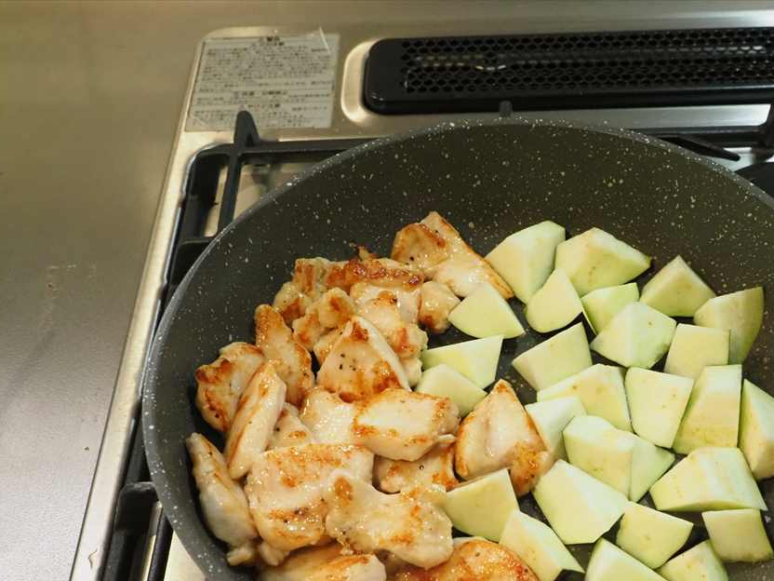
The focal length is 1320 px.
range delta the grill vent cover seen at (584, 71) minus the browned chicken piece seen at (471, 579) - 6.6 inches
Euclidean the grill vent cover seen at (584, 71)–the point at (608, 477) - 9.5 inches
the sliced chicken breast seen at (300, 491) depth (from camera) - 20.1 inches
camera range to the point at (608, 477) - 21.2 inches
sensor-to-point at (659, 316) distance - 22.6 inches
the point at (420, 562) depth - 20.0 inches
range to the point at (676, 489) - 20.8 inches
